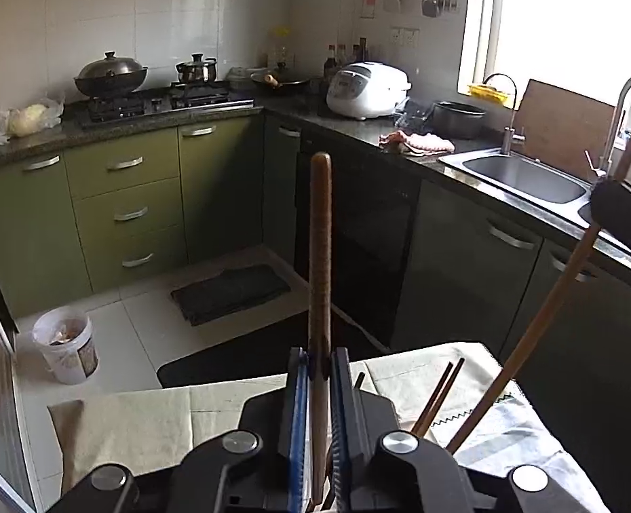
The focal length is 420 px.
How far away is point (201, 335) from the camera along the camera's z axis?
5.357 feet

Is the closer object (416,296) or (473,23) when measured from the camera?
(416,296)

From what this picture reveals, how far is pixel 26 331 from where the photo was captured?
1510 millimetres

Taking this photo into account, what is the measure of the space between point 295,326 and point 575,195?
1.179 m

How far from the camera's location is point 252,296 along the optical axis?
1.853 m

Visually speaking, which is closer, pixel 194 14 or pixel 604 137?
pixel 604 137

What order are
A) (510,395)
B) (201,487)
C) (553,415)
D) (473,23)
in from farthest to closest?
(473,23), (553,415), (510,395), (201,487)

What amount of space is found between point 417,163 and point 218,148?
91.8cm

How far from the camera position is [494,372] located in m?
0.568

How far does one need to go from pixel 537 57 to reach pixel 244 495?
5.761ft

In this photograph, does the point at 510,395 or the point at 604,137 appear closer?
the point at 510,395

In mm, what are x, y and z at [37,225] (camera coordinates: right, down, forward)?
(-1081, -122, 1366)

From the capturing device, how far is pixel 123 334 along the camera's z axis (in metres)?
1.590

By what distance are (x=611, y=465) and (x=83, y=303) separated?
2.038 m

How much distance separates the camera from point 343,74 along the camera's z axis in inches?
60.89

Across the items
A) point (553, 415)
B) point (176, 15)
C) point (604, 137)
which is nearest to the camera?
point (553, 415)

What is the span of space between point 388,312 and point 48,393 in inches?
51.27

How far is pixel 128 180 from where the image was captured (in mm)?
1530

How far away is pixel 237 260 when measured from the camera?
2079 millimetres

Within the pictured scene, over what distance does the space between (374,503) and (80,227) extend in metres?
1.718

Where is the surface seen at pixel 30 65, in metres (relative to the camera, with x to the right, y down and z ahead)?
(-1.315, -0.886, 1.453)

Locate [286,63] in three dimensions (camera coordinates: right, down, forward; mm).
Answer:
(-157, -1048, 2099)

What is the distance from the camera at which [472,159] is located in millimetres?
1225
